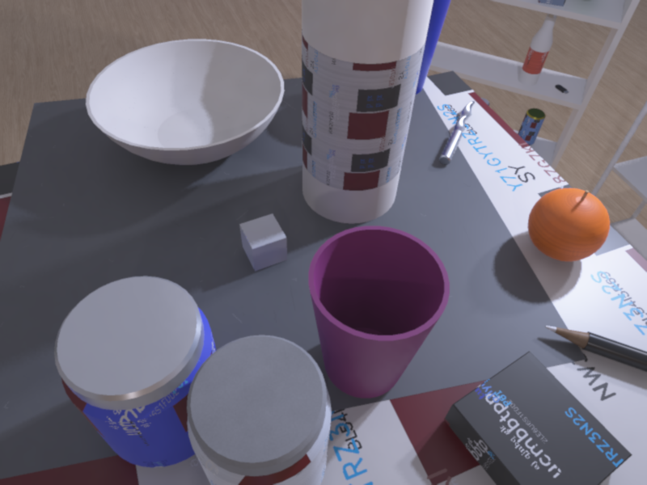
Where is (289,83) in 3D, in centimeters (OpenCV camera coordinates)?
(-3.9, -18.4, 58.9)

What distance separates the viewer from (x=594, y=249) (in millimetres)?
400

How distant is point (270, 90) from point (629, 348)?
1.271 ft

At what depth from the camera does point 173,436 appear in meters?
0.281

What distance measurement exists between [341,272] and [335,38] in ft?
0.491

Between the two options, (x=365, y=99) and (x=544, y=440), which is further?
(x=365, y=99)

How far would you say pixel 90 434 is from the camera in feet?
1.068

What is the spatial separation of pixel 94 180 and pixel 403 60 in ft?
1.011

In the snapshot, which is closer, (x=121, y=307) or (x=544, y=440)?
(x=121, y=307)

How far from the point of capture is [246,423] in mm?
234

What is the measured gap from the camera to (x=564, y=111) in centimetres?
202.7

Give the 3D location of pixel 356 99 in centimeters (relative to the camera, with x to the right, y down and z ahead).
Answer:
(2.3, -9.9, 35.3)

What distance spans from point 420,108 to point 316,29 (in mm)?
260

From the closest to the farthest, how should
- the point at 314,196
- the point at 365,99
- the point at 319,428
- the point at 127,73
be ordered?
the point at 319,428 → the point at 365,99 → the point at 314,196 → the point at 127,73

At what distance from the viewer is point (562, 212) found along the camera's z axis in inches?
15.53

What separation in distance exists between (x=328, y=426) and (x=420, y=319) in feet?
0.329

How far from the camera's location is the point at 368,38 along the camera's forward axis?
0.319m

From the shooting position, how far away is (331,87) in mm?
352

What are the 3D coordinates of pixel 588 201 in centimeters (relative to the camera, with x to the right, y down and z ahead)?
(20.7, -3.2, 39.7)

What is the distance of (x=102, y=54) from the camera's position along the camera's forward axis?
2197 mm

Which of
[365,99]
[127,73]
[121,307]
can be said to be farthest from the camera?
[127,73]

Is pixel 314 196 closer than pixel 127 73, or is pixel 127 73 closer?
pixel 314 196

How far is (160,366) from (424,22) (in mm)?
264
